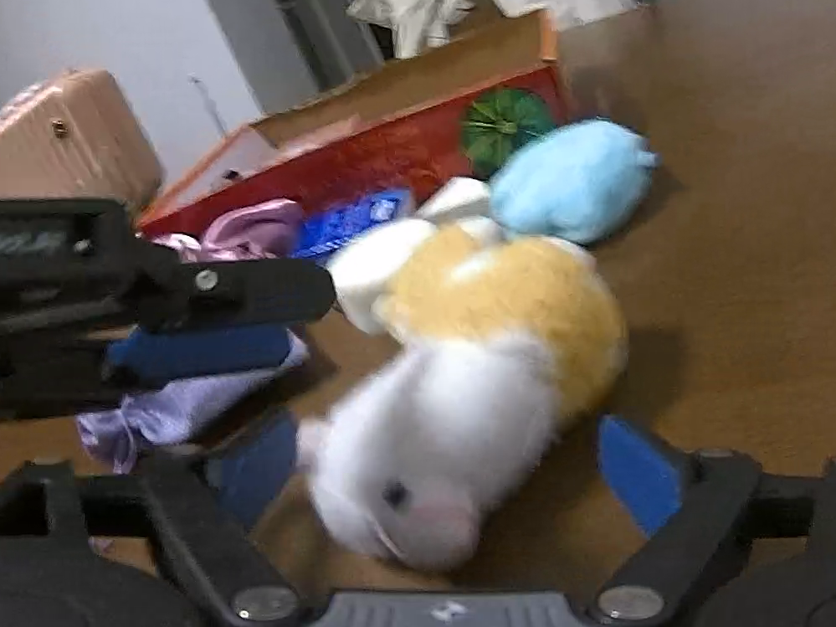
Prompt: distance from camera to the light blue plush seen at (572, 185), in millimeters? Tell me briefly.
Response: Looks like 292 mm.

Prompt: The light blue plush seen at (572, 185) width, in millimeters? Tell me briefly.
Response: About 84 mm across.

